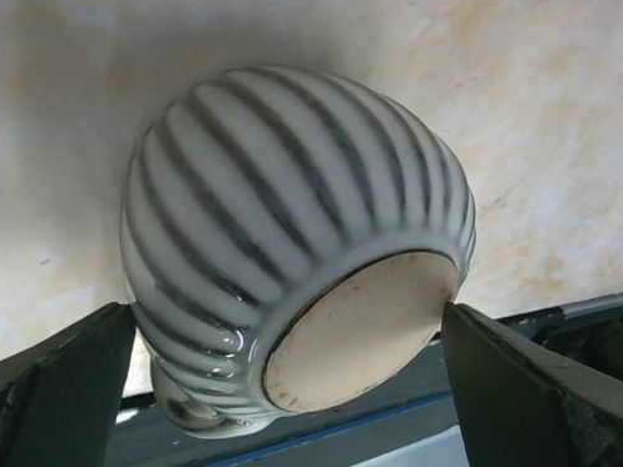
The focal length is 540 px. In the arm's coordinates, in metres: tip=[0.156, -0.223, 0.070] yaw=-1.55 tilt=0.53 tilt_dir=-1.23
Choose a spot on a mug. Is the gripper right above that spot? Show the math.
Mug: pixel (297, 237)
Spot straight below the gripper: (286, 316)
Gap right in the picture ≈ -0.004 m
Gap up in the picture ≈ 0.038 m
Picture right, in the arm's axes = (cos(yaw), sin(yaw)) = (cos(-1.55), sin(-1.55)) = (0.021, -1.000)
Picture up, in the arm's axes = (-sin(yaw), cos(yaw)) = (1.000, 0.021)
Move = gap right · picture right + gap up · picture up = -0.004 · (0.021, -1.000) + 0.038 · (1.000, 0.021) = (0.038, 0.005) m
Target = tip + move = (0.156, -0.223) + (0.038, 0.005) = (0.194, -0.218) m
Length of the move = √(0.038² + 0.005²) = 0.038 m
Lined up (within 0.02 m)? 0.038 ≥ 0.02, so no
